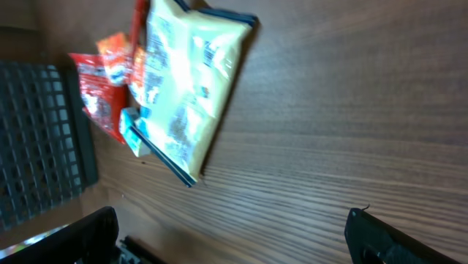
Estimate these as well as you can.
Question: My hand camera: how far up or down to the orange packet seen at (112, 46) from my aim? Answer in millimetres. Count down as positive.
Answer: -39

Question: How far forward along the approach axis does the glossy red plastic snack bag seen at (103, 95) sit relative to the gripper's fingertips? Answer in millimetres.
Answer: 332

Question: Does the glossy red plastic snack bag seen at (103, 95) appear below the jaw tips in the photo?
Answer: no

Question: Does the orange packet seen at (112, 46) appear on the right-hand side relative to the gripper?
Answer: no

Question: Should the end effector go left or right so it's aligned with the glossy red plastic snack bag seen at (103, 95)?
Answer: left

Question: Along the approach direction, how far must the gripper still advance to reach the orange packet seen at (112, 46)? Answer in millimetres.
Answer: 322

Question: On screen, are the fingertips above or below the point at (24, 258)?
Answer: above

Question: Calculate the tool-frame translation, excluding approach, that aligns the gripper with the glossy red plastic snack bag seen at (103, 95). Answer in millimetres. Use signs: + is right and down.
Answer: [-229, 44]

